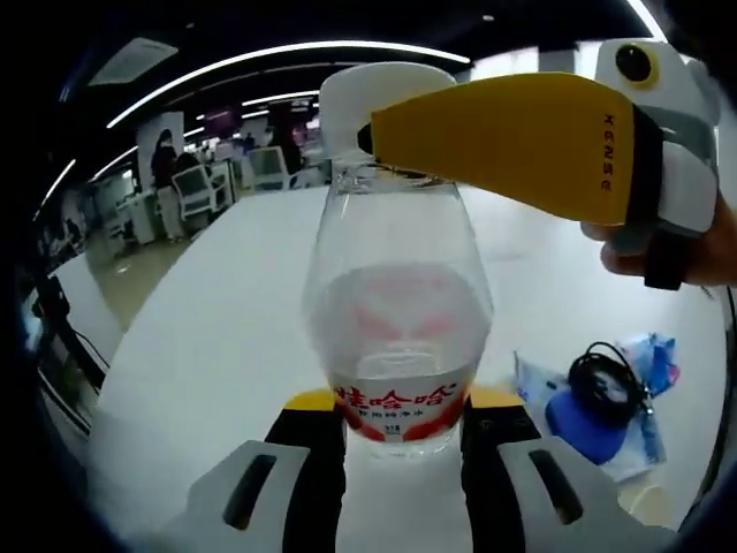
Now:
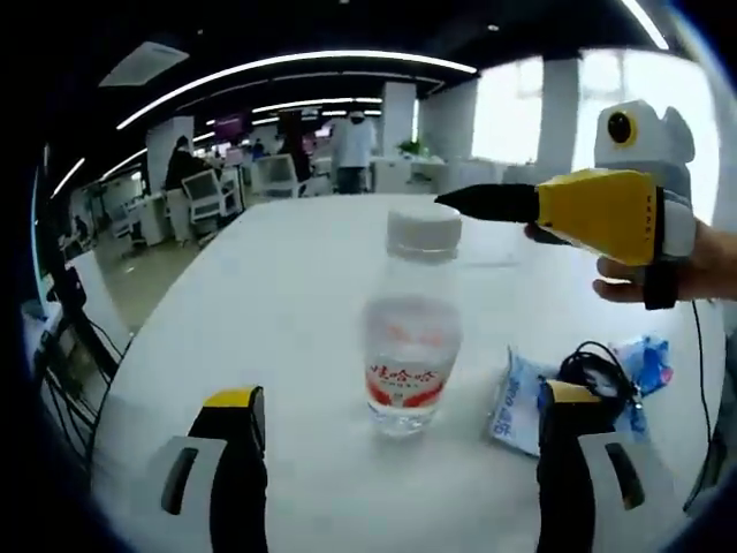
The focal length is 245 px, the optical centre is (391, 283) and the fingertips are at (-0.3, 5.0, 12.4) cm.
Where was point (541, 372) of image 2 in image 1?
[550, 378]
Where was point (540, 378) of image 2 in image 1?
[549, 385]
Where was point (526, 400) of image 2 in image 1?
[537, 410]
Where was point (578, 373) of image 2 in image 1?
[588, 377]
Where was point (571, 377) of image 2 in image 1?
[579, 381]
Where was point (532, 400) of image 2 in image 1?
[542, 410]
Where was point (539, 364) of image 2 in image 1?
[548, 370]
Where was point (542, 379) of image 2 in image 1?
[551, 386]
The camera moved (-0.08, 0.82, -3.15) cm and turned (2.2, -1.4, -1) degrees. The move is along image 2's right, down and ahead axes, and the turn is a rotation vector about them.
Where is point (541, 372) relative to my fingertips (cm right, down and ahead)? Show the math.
Same point in image 1: (550, 378)
Lens distortion: too large to triangulate
Depth: about 21.8 cm
Right of the camera: about 16.5 cm
Down from the camera: about 9.8 cm
From the fingertips = (right, down, depth) - fingertips = (16.5, 9.8, 21.8) - (-0.3, 5.0, 12.4) = (16.8, 4.8, 9.4) cm
Between the fingers? no
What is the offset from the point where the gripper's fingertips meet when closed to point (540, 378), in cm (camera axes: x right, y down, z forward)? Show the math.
Same point in image 1: (549, 385)
Lens distortion: too large to triangulate
Depth: about 21.3 cm
Right of the camera: about 16.1 cm
Down from the camera: about 10.2 cm
From the fingertips = (right, down, depth) - fingertips = (16.1, 10.2, 21.3) - (-0.3, 5.0, 12.4) = (16.4, 5.2, 8.9) cm
Between the fingers? no
